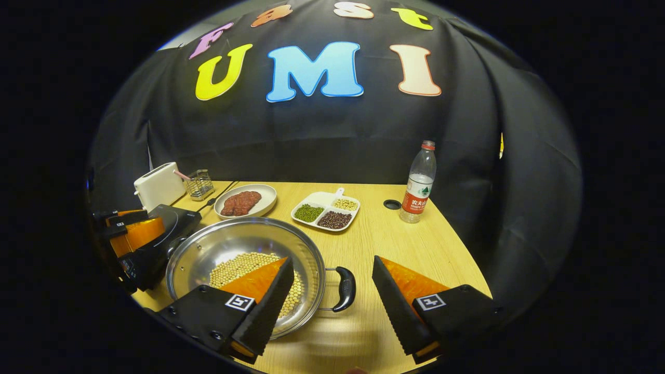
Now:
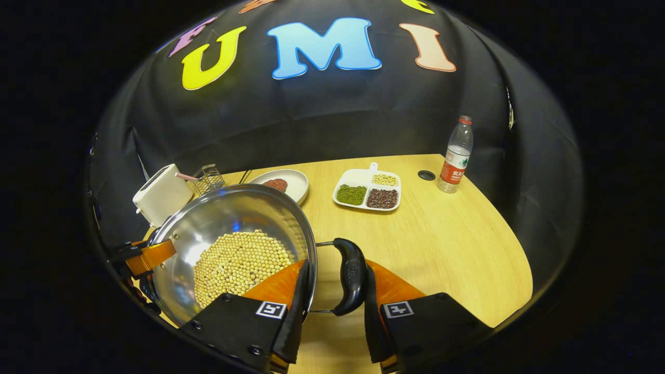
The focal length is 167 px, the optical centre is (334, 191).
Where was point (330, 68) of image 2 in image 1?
[315, 94]
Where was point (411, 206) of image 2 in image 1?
[362, 231]
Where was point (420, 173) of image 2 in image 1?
[386, 202]
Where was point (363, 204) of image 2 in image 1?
[314, 223]
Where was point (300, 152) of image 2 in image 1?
[282, 171]
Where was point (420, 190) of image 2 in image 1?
[377, 217]
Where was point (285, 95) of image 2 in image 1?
[275, 117]
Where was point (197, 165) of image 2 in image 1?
[193, 168]
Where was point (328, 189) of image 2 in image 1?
[291, 207]
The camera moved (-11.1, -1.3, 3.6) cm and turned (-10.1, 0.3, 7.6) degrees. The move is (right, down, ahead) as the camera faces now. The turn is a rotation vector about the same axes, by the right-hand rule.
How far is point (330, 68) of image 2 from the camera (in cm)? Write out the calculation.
Same point in image 1: (315, 94)
Lens distortion: too large to triangulate
Estimated depth ≈ 40.0 cm
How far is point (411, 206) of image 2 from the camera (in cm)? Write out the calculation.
Same point in image 1: (362, 231)
Lens distortion: too large to triangulate
Estimated depth ≈ 37.1 cm
